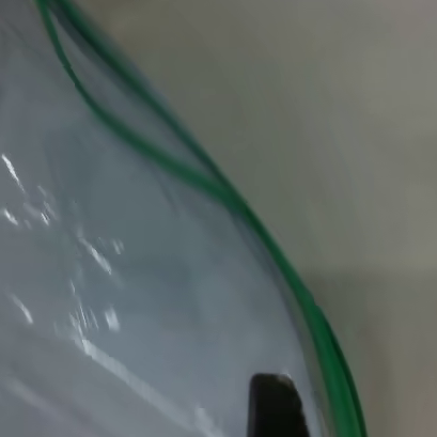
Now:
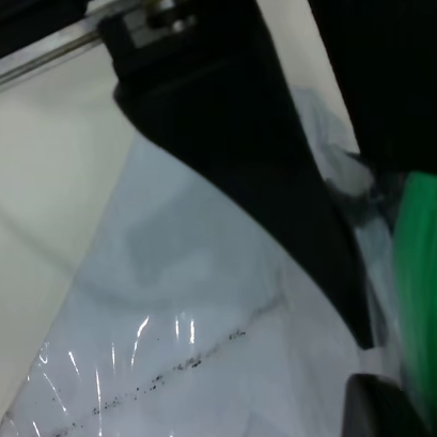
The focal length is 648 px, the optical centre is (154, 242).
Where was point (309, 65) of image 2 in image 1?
out of view
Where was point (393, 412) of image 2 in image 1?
on the gripper
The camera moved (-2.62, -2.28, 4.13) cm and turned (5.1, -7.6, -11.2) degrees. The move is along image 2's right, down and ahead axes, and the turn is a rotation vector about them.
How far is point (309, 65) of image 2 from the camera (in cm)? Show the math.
Same point in image 1: out of view, so can't triangulate
Depth ≈ 31.2 cm
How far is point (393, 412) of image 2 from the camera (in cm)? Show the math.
Same point in image 1: it moves with the camera, so can't triangulate
Depth ≈ 10.7 cm
